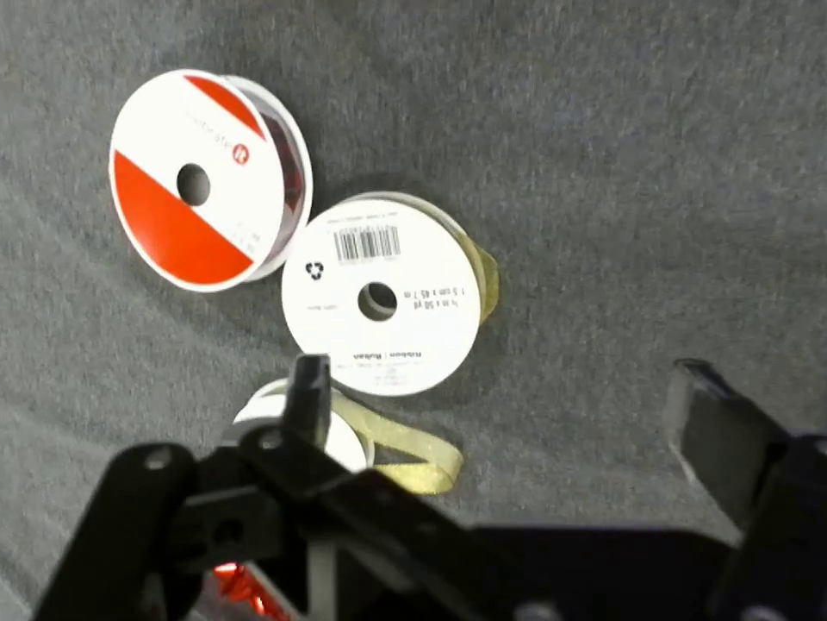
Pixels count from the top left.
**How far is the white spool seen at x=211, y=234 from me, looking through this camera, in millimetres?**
298 mm.

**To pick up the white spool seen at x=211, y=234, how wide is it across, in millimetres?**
97 mm.

